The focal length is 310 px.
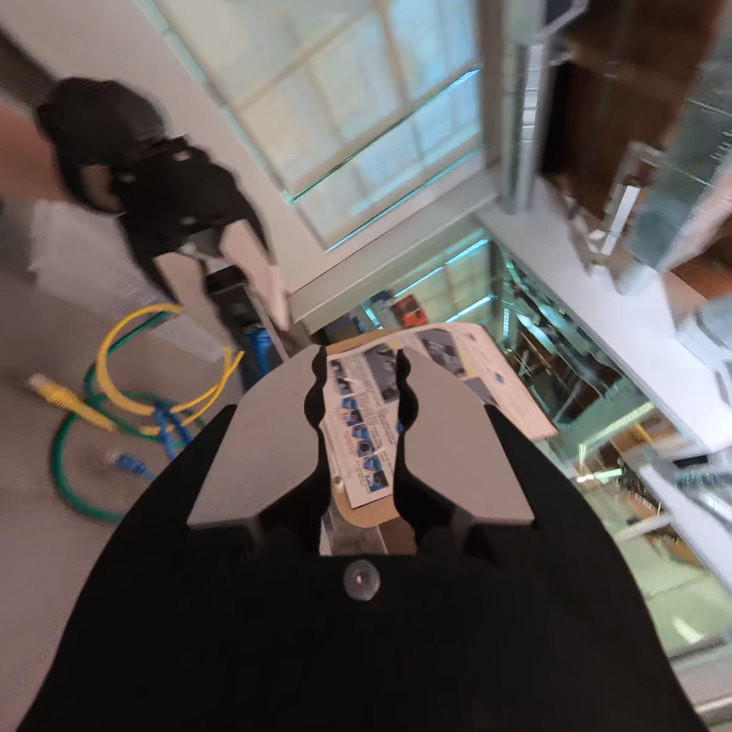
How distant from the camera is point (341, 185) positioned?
3.102 metres

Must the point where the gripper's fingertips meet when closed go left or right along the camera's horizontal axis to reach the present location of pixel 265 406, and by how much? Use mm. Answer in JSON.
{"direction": "left", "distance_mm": 29}

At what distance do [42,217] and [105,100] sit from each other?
0.372 metres

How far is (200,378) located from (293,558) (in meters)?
0.550

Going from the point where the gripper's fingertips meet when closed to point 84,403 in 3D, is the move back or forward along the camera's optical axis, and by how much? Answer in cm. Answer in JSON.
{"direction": "forward", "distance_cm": 18.7}

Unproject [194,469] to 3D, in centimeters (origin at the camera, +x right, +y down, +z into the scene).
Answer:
(-4.1, 2.5, 7.4)

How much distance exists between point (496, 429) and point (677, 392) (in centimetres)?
307.3

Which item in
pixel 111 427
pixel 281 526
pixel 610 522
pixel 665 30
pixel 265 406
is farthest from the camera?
pixel 610 522

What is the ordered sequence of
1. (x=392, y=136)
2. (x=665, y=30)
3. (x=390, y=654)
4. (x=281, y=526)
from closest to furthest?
1. (x=390, y=654)
2. (x=281, y=526)
3. (x=665, y=30)
4. (x=392, y=136)

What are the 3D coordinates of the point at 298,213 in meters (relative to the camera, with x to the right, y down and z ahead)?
(-0.684, -1.542, 3.102)

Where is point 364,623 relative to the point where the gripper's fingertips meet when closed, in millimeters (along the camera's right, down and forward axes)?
(1, 45, -100)

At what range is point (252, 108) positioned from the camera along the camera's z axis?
2371mm

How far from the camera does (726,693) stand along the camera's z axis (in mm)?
2480

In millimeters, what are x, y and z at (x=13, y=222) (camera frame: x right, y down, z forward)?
(-433, -176, 378)

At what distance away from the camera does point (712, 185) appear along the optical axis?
154.5 centimetres

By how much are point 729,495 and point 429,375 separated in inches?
152.29

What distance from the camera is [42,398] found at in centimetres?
30.7

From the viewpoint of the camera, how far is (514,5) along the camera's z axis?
6.218ft

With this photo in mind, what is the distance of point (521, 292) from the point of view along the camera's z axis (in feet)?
14.172

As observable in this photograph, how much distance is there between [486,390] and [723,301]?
250.7cm

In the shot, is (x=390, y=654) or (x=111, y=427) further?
(x=111, y=427)

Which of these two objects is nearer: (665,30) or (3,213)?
(3,213)

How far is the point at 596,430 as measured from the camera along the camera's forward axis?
15.113ft

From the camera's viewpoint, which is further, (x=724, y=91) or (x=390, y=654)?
(x=724, y=91)

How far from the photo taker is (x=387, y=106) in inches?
106.74

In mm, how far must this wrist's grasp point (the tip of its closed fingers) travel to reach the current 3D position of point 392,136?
3540

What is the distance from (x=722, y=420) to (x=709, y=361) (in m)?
0.405
